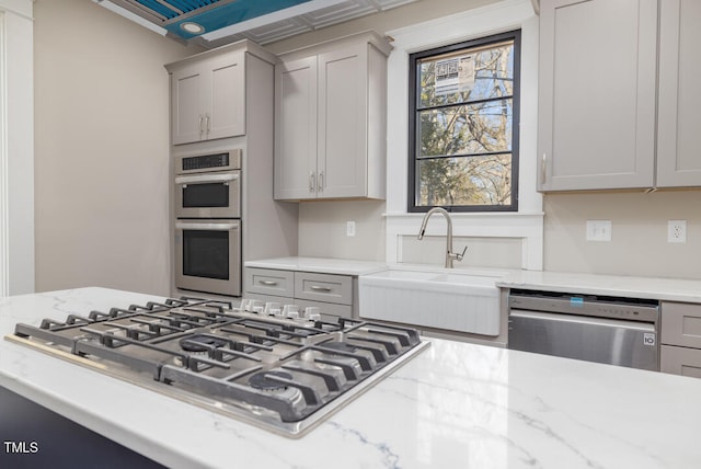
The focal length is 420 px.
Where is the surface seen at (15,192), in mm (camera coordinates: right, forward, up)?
(-2001, 2482, 252)

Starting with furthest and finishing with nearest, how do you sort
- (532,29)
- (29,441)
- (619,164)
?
(532,29)
(619,164)
(29,441)

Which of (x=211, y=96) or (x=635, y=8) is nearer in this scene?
(x=635, y=8)

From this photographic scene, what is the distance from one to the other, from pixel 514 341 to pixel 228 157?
7.40ft

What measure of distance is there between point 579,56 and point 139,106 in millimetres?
3008

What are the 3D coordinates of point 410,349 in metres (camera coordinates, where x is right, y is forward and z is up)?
(0.13, 0.90, -0.25)

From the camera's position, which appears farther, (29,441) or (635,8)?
(635,8)

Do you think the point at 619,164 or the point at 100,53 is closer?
the point at 619,164

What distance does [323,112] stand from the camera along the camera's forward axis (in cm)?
297

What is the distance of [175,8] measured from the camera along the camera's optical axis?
156cm

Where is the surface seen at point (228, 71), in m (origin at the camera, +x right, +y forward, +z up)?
(-0.89, 3.04, 1.19)

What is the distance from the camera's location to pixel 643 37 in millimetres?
1974

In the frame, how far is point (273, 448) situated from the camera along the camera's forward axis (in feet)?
1.69

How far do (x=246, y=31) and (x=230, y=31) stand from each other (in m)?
0.14

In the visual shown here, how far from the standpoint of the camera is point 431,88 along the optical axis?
2.98 m

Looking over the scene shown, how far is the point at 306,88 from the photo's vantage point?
305 centimetres

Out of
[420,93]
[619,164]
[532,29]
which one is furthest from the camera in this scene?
[420,93]

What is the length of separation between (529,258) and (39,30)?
3.37 metres

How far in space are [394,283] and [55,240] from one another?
2228mm

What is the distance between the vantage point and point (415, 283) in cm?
216

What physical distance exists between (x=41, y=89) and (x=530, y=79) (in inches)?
120

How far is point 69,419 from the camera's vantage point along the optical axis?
674 mm

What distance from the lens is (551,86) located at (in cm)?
219
